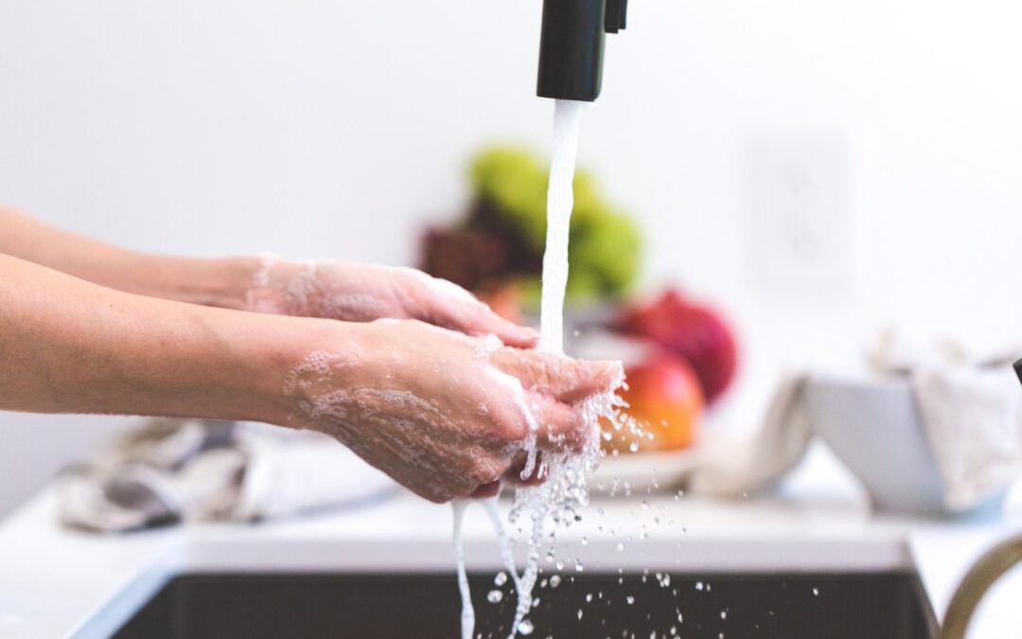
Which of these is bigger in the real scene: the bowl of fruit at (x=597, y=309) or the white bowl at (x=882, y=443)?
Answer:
The bowl of fruit.
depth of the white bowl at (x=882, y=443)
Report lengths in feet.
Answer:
4.5 ft.
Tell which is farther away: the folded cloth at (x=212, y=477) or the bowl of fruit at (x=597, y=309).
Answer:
The bowl of fruit.
